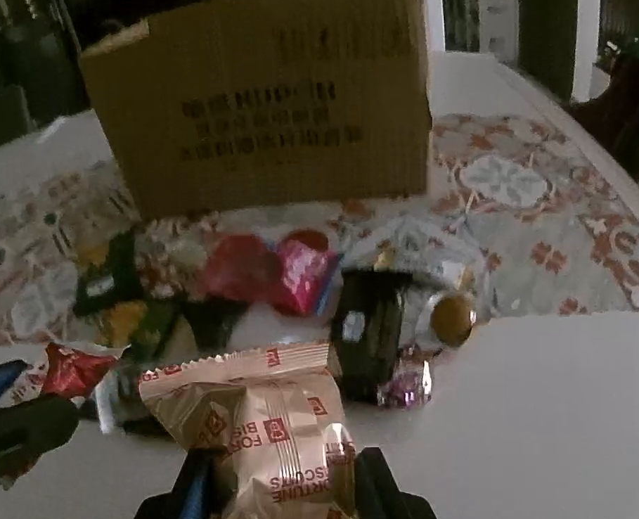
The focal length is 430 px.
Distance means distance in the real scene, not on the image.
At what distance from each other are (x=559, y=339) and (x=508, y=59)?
367.4cm

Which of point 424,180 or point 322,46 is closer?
point 322,46

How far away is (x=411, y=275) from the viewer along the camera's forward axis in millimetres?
244

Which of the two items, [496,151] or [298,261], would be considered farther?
[496,151]

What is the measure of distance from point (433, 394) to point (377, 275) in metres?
0.077

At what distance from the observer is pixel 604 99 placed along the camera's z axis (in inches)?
21.23

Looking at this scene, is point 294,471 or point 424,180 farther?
point 424,180

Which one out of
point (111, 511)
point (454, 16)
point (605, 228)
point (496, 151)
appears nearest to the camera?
point (111, 511)

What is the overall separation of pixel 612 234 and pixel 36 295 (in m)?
0.449

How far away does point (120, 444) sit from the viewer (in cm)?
18.7

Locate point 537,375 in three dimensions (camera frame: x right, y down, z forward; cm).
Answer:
(11.1, 5.3, 19.3)

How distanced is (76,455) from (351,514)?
16.5cm

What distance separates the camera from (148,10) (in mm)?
1392

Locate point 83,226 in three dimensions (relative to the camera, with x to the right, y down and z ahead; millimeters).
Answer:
(-218, -39, 363)

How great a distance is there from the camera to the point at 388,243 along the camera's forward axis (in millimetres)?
282

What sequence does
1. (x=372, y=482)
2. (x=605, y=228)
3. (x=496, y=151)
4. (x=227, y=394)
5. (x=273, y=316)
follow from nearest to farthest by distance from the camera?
1. (x=372, y=482)
2. (x=227, y=394)
3. (x=273, y=316)
4. (x=605, y=228)
5. (x=496, y=151)

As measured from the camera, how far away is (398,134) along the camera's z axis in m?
0.282

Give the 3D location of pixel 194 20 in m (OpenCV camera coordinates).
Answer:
(-0.072, -0.153, 0.234)

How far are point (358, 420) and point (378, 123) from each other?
189 millimetres

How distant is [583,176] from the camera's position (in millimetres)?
333

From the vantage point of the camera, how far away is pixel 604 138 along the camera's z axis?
562mm

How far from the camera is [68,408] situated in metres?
0.113

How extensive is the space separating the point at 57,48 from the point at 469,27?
118.23 inches
